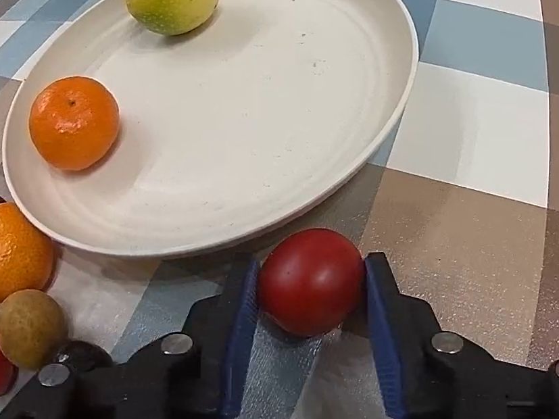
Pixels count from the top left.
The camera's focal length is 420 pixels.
If a visual-servo error is the glossy red tomato at <313, 275>'s pixel position minus the orange at <73, 116>'s, does the x part of that error point right or left? Return JSON. Answer: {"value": "right"}
In a horizontally mirrored copy of this shot, the orange at <73, 116> sits on which side of the glossy red tomato at <313, 275>, left or right? Return JSON. Answer: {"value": "right"}
